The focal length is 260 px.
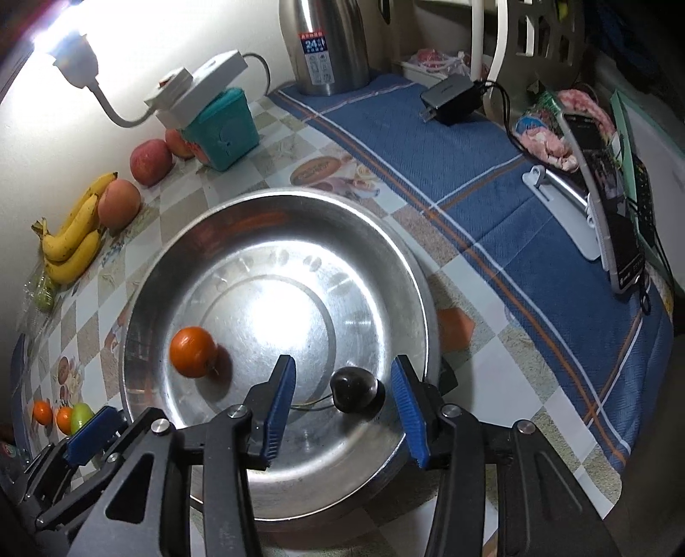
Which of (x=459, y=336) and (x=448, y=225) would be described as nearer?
(x=459, y=336)

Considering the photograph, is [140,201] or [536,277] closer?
[536,277]

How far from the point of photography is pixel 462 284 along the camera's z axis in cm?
16.8

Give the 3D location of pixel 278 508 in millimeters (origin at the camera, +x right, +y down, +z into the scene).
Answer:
(-35, 117, 106)

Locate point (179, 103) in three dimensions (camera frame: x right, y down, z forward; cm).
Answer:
(-15.6, -18.4, 16.6)

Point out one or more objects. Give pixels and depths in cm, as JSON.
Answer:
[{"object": "steel basin", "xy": [423, 300], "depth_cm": 13.5}, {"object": "dark plum", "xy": [352, 389], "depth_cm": 13.5}]

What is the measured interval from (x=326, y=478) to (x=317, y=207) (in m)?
0.18

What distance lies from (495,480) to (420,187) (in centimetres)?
23.2

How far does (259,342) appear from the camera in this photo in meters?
0.17

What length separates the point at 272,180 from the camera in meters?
0.24

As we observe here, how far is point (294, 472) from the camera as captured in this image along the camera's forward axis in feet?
0.44

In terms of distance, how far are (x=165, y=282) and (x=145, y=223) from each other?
5.96 inches

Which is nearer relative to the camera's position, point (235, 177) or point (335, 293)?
point (335, 293)

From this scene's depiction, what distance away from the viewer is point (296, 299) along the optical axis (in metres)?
0.18

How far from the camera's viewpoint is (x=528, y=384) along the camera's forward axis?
5.19 inches

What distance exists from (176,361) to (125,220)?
269mm

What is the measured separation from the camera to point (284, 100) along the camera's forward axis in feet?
1.11

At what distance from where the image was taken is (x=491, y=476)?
11.3 centimetres
